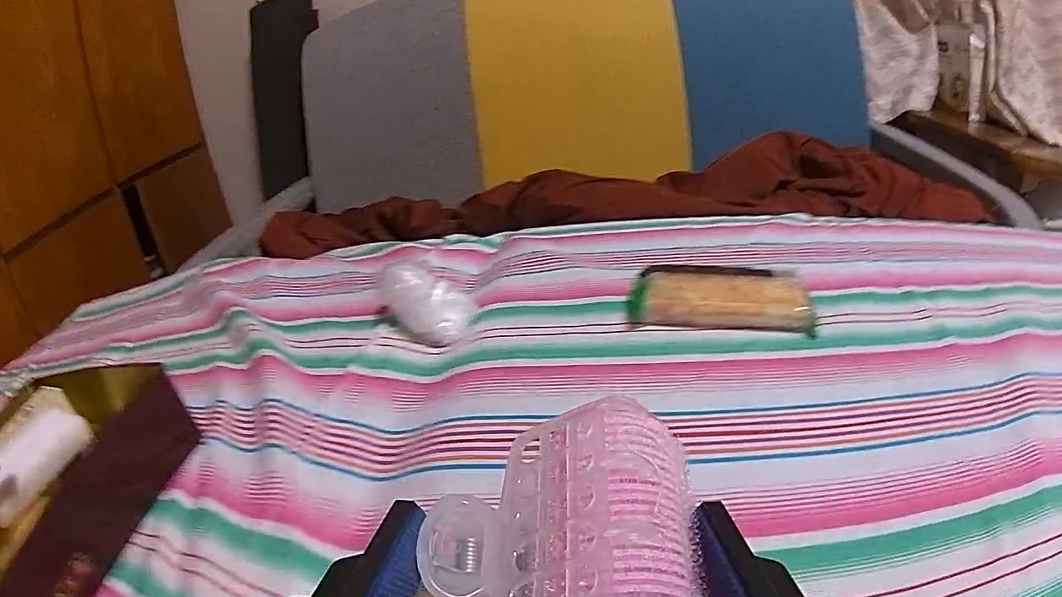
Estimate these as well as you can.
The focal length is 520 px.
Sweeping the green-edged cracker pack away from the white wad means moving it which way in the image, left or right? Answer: right
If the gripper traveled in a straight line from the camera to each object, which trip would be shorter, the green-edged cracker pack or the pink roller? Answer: the pink roller
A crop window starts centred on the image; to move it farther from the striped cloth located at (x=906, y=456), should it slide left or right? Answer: left
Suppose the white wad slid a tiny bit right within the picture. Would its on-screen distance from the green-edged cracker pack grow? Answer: no
